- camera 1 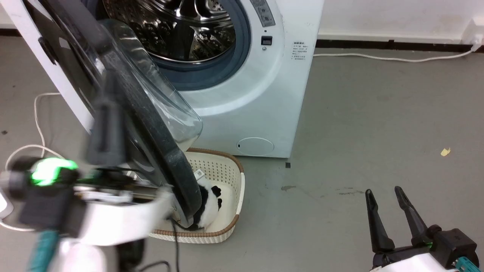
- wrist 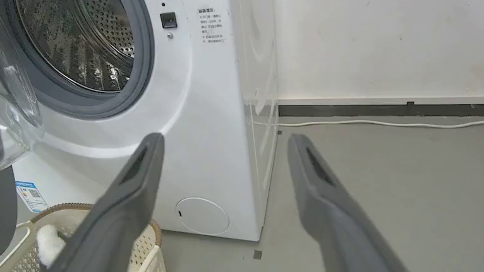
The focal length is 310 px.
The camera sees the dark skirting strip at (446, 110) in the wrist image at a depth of 96 centimetres.
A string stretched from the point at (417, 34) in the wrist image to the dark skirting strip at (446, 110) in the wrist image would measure 26 centimetres.
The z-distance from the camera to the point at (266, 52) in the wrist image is 70 centimetres.
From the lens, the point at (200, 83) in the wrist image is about 45 centimetres away.
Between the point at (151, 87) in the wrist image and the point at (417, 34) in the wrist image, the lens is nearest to the point at (151, 87) in the wrist image.
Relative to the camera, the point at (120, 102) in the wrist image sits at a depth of 53 centimetres.
